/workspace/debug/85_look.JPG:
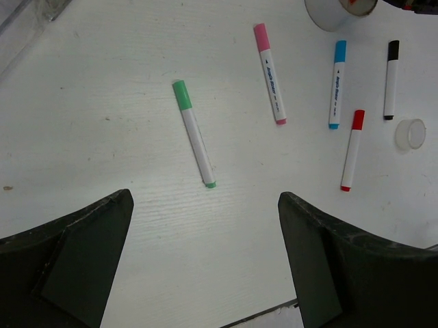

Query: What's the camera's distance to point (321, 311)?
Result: around 9.0 cm
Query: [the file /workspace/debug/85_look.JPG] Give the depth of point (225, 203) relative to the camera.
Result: around 32.5 cm
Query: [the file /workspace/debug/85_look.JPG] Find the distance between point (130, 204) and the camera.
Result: around 15.6 cm
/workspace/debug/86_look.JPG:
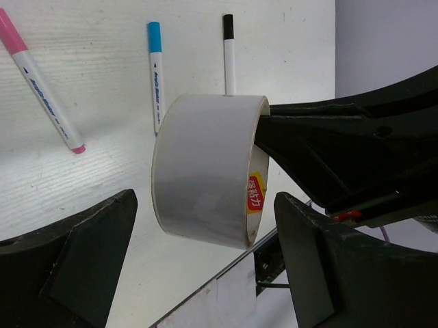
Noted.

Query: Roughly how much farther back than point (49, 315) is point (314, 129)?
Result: around 7.6 cm
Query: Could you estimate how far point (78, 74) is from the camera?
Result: around 24.4 cm
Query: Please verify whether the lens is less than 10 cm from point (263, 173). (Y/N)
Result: N
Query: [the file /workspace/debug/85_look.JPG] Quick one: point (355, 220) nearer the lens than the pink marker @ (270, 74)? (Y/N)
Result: N
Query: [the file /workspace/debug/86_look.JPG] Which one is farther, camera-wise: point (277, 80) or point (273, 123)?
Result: point (277, 80)
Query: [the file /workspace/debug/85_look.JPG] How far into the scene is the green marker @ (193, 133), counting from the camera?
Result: around 29.5 cm
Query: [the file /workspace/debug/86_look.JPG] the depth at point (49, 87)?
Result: around 22.3 cm
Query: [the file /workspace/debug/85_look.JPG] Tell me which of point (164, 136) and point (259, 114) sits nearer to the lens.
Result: point (164, 136)
